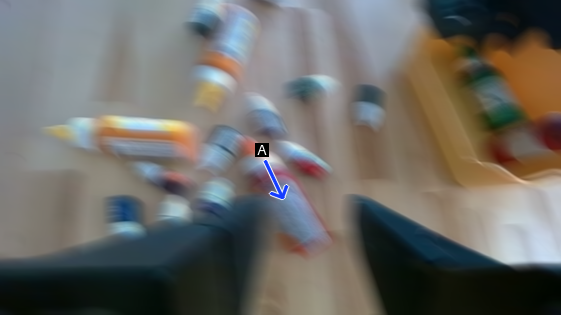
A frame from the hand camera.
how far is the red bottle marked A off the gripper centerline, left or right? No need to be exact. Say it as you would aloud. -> Left: thirteen millimetres.
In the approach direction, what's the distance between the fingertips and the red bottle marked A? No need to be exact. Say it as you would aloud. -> One hundred thirty-one millimetres.
